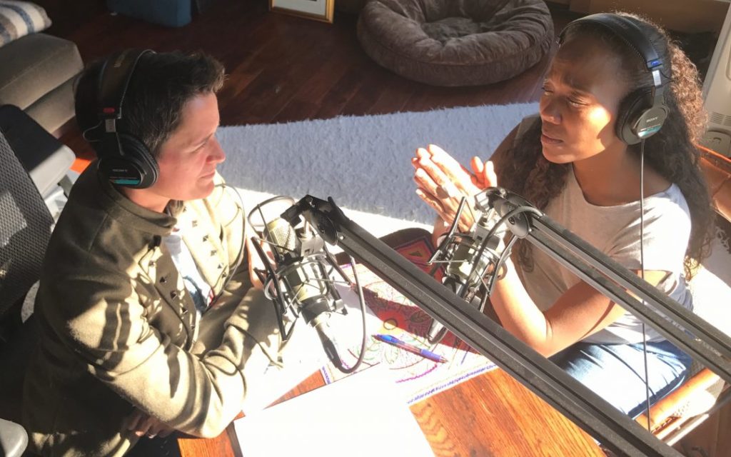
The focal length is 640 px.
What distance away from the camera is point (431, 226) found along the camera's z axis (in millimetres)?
2717

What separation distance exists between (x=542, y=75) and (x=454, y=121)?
2.41 feet

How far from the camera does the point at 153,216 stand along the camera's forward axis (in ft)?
4.03

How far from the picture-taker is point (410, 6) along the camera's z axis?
12.2ft

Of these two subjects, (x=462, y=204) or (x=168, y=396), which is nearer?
(x=462, y=204)

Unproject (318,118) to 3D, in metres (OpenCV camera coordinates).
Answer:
(-0.24, -0.56, 3.24)

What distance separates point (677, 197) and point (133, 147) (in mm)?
1153

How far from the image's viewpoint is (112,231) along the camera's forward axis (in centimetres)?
118

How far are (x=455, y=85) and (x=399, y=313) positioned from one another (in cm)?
233

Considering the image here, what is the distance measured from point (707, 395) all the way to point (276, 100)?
2.55 meters

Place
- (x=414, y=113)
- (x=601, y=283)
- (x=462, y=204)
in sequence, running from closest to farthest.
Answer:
(x=601, y=283) → (x=462, y=204) → (x=414, y=113)

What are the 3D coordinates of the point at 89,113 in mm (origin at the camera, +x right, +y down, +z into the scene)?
(-471, -195, 1083)

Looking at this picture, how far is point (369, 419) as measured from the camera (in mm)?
1175

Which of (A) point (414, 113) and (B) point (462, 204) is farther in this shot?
(A) point (414, 113)

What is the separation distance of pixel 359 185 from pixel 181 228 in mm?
1548

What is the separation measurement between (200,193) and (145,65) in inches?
11.1

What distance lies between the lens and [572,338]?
139 centimetres

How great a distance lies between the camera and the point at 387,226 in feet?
8.91

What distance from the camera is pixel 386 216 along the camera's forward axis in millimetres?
2760

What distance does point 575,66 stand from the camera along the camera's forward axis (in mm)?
1344

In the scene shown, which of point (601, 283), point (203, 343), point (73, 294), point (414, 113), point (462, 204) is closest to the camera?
point (601, 283)

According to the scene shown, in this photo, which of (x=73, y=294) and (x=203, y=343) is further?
(x=203, y=343)

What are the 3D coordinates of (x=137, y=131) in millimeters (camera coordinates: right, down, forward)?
(-396, -169, 1102)
